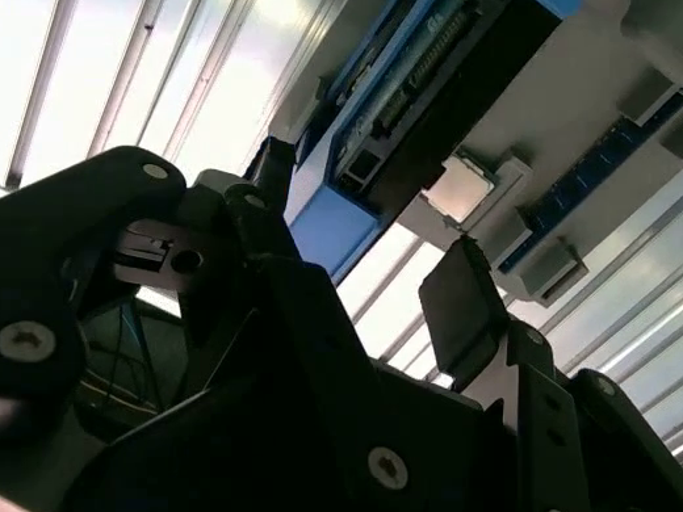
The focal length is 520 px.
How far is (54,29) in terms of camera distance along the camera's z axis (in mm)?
275

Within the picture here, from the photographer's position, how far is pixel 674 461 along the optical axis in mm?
102

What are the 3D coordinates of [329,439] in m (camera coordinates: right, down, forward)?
(-0.002, 0.022, 0.064)

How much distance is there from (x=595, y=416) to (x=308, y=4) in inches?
9.28

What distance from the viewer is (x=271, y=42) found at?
0.904 ft

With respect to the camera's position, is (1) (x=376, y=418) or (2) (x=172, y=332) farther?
(2) (x=172, y=332)

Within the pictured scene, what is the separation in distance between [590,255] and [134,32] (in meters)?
0.31

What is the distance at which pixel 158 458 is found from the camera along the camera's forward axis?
0.06 meters

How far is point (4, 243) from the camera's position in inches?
2.74

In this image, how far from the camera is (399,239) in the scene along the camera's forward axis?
33.8cm

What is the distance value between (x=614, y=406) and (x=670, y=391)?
0.36 metres

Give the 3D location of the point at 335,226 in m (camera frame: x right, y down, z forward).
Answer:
(-0.002, -0.009, 0.151)

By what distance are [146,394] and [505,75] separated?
1621mm

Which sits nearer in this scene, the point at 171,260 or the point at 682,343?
the point at 171,260

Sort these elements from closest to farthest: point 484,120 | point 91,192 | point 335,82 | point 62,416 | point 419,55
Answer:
point 62,416 < point 91,192 < point 419,55 < point 335,82 < point 484,120

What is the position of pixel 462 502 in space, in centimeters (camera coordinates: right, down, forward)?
(1.7, 3.5, 7.4)

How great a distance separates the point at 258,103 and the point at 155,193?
212 millimetres

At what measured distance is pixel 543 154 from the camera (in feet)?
0.97

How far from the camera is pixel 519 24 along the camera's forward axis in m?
0.12

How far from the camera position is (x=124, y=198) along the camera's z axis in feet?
0.29

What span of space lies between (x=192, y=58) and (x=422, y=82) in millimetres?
191

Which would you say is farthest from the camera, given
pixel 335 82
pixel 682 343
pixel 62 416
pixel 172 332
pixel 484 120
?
pixel 172 332

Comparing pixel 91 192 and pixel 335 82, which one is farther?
pixel 335 82
